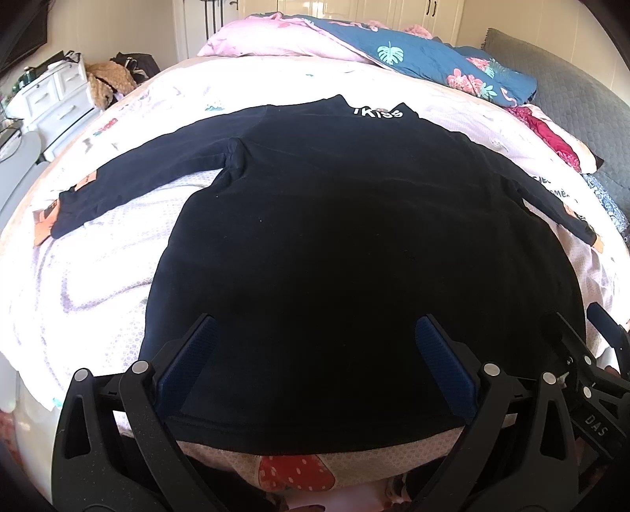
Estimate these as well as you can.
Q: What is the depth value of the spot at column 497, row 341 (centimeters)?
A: The spot at column 497, row 341 sits 13.5 cm from the camera.
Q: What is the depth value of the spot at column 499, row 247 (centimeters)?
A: The spot at column 499, row 247 sits 18.6 cm from the camera.
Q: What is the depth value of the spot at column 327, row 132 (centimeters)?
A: The spot at column 327, row 132 sits 29.0 cm from the camera.
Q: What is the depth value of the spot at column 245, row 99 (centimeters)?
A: The spot at column 245, row 99 sits 36.5 cm from the camera.
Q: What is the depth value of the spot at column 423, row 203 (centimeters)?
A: The spot at column 423, row 203 sits 22.1 cm from the camera.
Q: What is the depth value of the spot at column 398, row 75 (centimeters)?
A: The spot at column 398, row 75 sits 72.6 cm from the camera.
